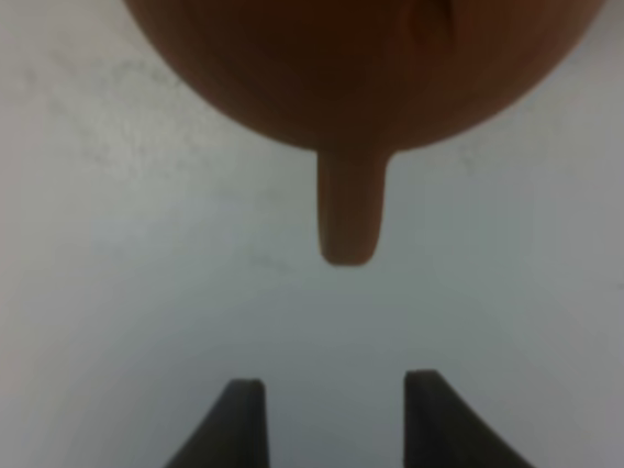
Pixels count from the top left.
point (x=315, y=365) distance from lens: 233 mm
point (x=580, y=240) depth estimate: 209 mm
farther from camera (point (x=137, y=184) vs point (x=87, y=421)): point (x=87, y=421)
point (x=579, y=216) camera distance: 205 mm
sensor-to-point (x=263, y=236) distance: 205 mm
